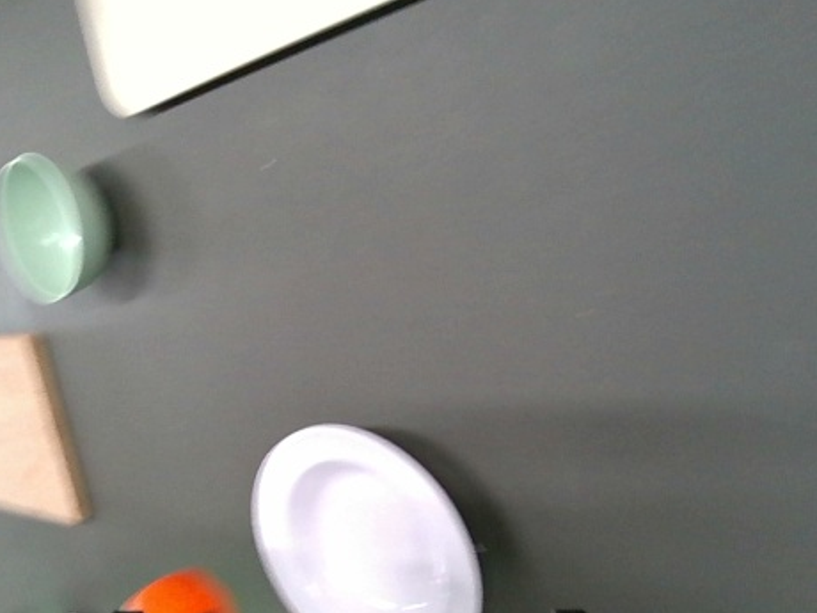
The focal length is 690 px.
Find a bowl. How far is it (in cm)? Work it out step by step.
Location: (47, 210)
Endpoints: (14, 158), (83, 286)
Size in the image = √((83 − 14)² + (286 − 158)²) = 145 px
Physical size ≈ 13.7 cm
Distance from the camera = focal length × physical size / size in the image = 690 × 13.7 / 145 = 65.2 cm
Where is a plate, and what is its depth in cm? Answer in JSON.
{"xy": [363, 541], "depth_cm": 57.6}
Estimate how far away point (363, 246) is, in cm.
50.4
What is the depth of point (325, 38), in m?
0.473
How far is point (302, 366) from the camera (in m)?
0.574
